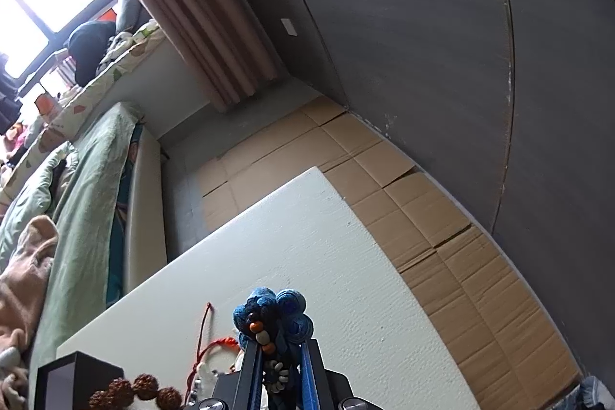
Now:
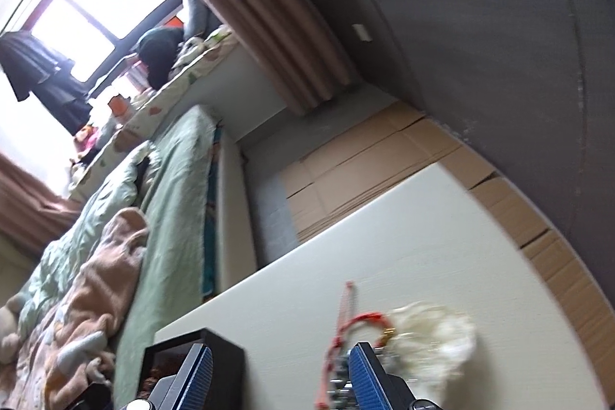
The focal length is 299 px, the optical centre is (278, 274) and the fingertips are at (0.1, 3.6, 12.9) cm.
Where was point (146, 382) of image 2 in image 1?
[41, 402]
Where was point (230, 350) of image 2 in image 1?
[104, 371]
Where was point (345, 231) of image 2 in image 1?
[218, 241]
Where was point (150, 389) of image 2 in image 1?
[44, 409]
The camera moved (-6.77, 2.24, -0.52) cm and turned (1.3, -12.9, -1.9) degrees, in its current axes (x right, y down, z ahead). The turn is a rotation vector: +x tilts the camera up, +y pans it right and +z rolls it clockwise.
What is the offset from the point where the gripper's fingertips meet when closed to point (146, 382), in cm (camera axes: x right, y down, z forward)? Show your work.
In image 1: (41, 402)
Lens distortion: too large to triangulate
Depth ≈ 28.7 cm
Right of the camera ≈ -14.4 cm
Down from the camera ≈ 11.7 cm
Offset = (right, down, depth) - fingertips = (-14.4, 11.7, 28.7) - (0.1, 3.6, 12.9) = (-14.5, 8.1, 15.8) cm
Is that point where the fingertips would close? no
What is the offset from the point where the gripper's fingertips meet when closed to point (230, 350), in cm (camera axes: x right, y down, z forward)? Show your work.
In image 1: (104, 371)
Lens distortion: too large to triangulate
Depth ≈ 28.5 cm
Right of the camera ≈ -4.8 cm
Down from the camera ≈ 7.5 cm
Offset = (right, down, depth) - fingertips = (-4.8, 7.5, 28.5) - (0.1, 3.6, 12.9) = (-4.9, 3.9, 15.6) cm
Is that point where the fingertips would close? no
